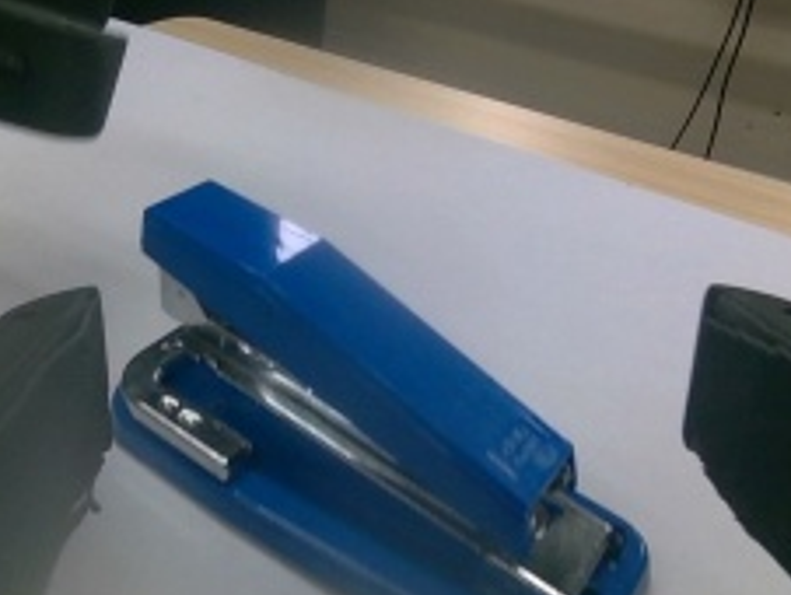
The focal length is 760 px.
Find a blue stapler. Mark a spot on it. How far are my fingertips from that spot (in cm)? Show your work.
Where the fingertips would meet: pixel (391, 323), depth ≈ 11.2 cm
Blue stapler: pixel (302, 407), depth ≈ 17.4 cm
Forward = object depth - fingertip depth = 17.4 - 11.2 = 6.2 cm
Right of the fingertips ≈ -1.5 cm
Down from the fingertips ≈ 2.3 cm
Straight-line distance = √(forward² + right² + down²) = √(6.2² + (-1.5)² + 2.3²) = 6.8 cm
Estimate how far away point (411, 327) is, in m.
0.164
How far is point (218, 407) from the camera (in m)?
0.185
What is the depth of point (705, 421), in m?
0.093
